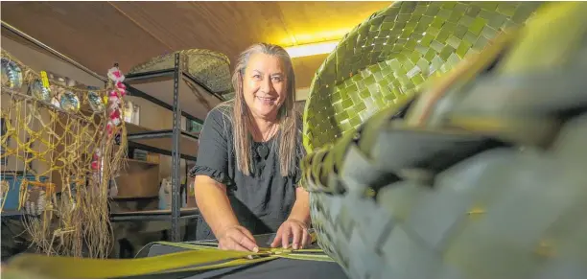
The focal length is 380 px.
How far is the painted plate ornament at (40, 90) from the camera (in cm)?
132.4
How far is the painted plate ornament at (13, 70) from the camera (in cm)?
118.6
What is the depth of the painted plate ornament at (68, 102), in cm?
149.1
